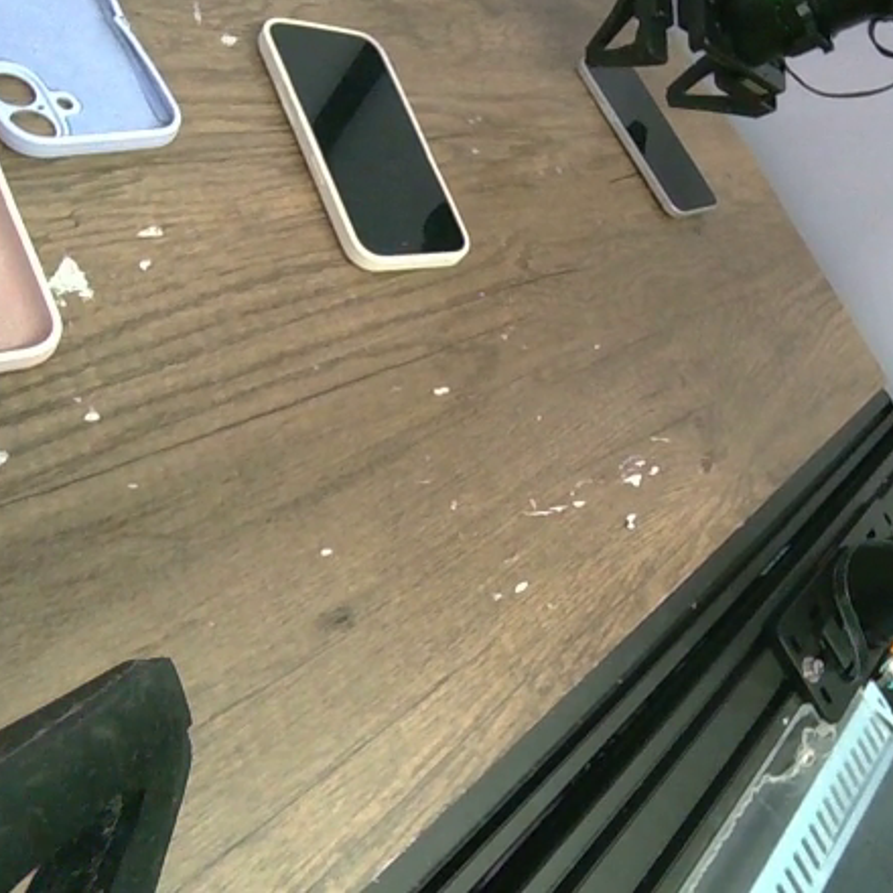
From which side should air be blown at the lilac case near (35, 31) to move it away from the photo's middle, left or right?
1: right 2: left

1

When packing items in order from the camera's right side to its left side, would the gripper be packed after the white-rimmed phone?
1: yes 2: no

2

